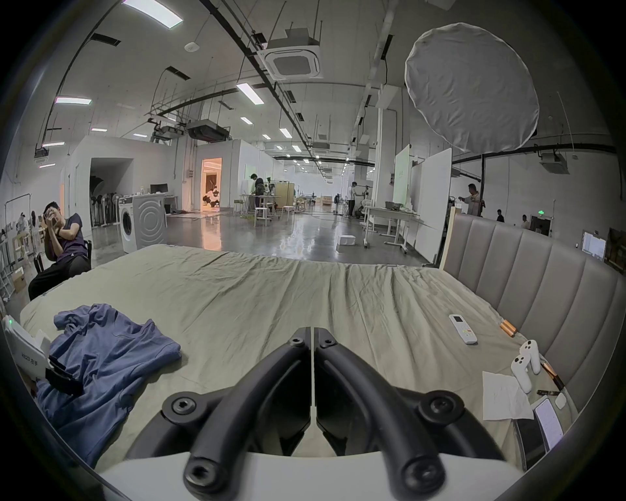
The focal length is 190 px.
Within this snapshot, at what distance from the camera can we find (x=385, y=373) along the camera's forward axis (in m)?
0.32

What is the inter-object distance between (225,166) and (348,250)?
6.19 m

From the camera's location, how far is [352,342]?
16.47 inches

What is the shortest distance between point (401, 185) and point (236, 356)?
428.1 cm

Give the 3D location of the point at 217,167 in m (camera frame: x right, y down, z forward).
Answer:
(-3.939, -3.441, 6.479)

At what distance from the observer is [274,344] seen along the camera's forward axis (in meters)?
0.39

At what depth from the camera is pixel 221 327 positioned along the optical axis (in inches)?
16.43

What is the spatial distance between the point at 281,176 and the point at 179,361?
7.67 m

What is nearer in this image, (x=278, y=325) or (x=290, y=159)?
(x=278, y=325)

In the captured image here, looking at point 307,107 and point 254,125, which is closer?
point 307,107

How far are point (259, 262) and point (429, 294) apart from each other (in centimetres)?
79.1

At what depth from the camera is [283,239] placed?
344.4 centimetres

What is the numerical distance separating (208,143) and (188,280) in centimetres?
818.1

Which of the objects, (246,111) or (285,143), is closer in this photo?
(246,111)

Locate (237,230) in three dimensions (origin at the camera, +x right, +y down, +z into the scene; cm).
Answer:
(-173.3, -46.6, 401.5)

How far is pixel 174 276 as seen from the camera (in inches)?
24.99

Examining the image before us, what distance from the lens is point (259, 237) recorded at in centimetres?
354.1

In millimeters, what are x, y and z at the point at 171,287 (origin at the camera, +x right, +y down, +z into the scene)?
(-531, 136, 552)

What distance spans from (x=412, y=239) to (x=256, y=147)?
7.19m

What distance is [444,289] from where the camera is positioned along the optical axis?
0.70 m

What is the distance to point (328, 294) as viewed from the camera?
64.6 centimetres

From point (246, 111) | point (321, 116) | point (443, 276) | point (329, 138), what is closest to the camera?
point (443, 276)

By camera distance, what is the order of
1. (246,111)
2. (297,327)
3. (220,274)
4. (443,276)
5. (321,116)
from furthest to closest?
(321,116) > (246,111) > (443,276) > (220,274) > (297,327)
